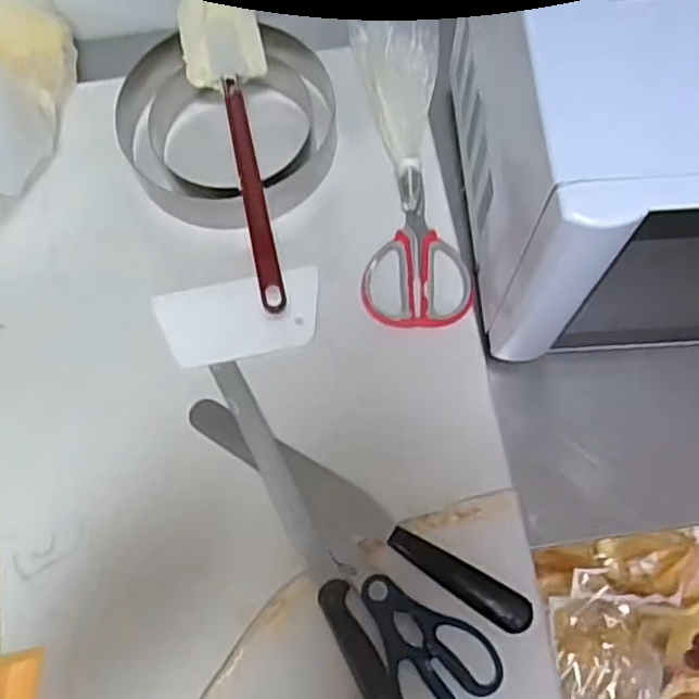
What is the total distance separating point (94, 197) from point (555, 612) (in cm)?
68.4

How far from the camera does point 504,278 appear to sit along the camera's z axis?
2.097 feet

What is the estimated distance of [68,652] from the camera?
56.5cm

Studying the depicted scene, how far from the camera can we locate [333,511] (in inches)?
23.01

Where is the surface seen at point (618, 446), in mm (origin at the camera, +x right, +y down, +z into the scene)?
(237, 86, 636)

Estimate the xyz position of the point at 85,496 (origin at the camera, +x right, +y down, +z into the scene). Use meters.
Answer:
(-0.222, 0.123, 0.606)

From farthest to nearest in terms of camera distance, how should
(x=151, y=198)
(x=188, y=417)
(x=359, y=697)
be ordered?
(x=151, y=198) > (x=188, y=417) > (x=359, y=697)

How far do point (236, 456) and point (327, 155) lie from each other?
11.99 inches

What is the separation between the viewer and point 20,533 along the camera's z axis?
1.936ft

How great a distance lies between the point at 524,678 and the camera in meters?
0.537

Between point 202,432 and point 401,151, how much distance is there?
0.321 meters

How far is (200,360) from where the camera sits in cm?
63.4

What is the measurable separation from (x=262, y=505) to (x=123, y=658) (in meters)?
0.158

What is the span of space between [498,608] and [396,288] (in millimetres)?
280

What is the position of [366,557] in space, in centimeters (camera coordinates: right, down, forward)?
(1.3, 16.4, 57.0)

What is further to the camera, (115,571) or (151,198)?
(151,198)

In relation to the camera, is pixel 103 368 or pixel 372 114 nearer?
pixel 103 368

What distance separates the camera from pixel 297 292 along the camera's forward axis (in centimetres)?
65.2

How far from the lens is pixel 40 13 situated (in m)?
0.707

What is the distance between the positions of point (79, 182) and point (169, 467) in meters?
0.297

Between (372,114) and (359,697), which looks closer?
(359,697)

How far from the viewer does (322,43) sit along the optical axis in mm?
743

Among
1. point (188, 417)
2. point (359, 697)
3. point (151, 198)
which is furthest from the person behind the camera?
point (151, 198)
